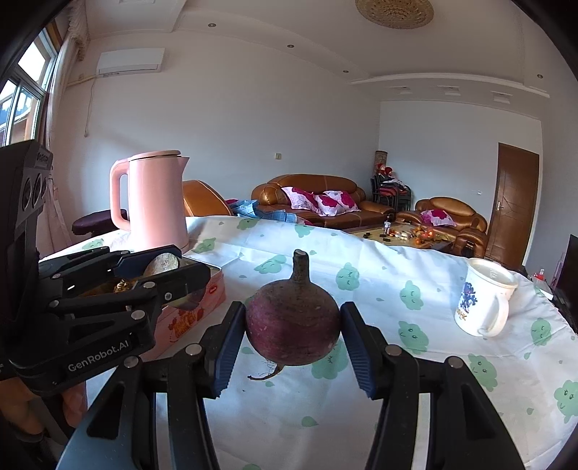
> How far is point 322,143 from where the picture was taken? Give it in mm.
about 3318 mm
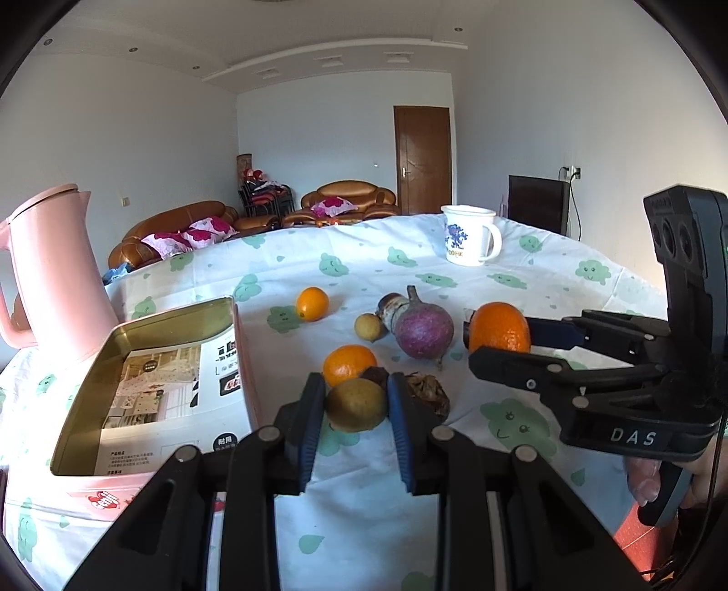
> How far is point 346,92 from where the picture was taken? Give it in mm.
about 3367 mm
